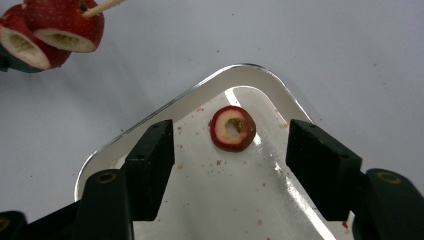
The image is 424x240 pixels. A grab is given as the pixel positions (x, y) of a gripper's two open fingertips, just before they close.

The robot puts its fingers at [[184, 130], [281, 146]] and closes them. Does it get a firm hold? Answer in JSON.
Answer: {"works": true}

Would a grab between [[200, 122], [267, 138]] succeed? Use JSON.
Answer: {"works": true}

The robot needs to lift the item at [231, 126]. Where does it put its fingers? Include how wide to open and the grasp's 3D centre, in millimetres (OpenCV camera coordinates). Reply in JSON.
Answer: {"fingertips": [[195, 132], [271, 131]], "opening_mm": 51, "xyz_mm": [14, 8, 145]}

